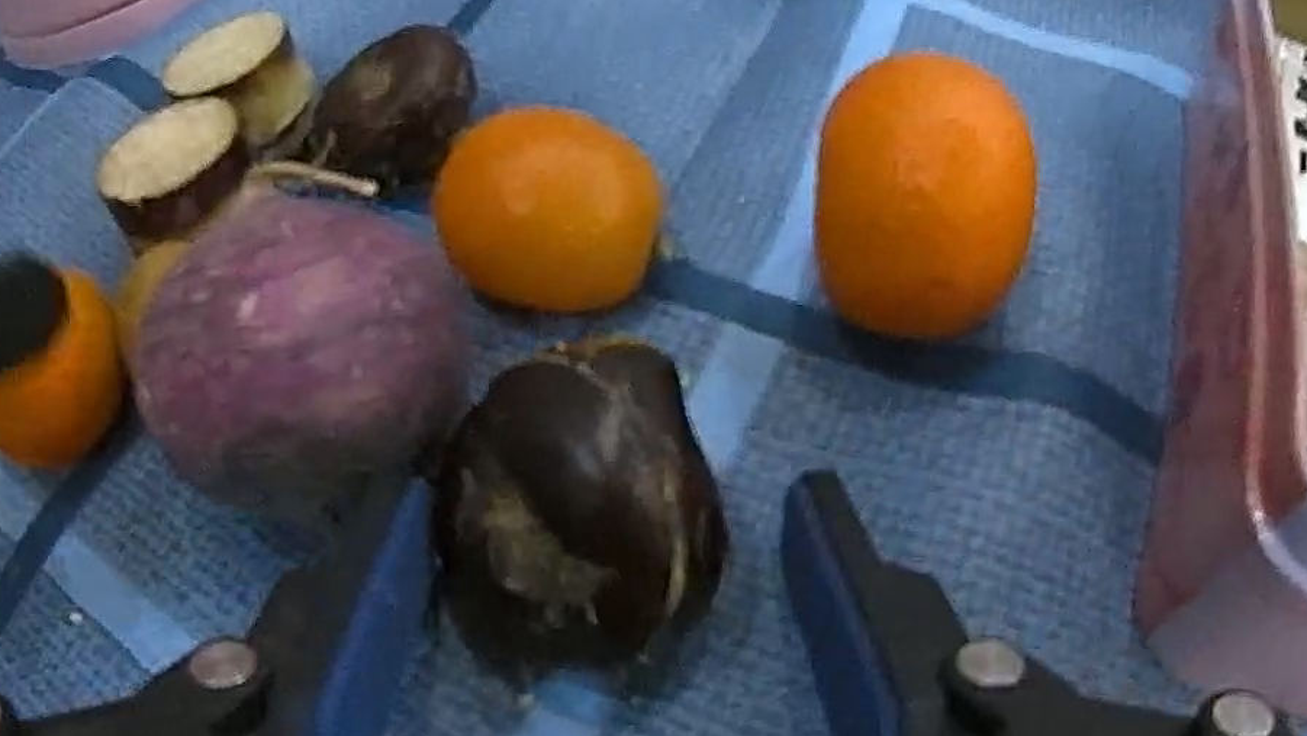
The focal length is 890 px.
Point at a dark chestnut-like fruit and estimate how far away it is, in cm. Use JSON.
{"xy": [579, 514], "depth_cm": 9.9}
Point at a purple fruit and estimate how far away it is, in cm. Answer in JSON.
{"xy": [296, 347], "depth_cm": 10.7}
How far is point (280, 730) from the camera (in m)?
0.068
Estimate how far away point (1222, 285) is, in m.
0.117
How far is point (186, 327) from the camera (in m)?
0.110
